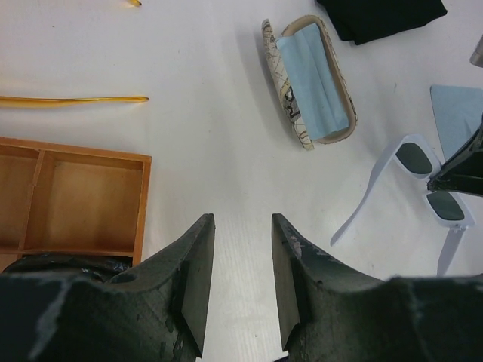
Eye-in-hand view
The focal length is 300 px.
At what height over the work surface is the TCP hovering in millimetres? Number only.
178
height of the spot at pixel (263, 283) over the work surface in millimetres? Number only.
0
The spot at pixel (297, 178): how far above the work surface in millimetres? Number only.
0
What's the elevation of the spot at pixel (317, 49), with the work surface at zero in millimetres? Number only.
37
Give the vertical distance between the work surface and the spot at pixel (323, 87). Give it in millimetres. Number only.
29
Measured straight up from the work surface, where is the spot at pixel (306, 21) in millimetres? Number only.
39
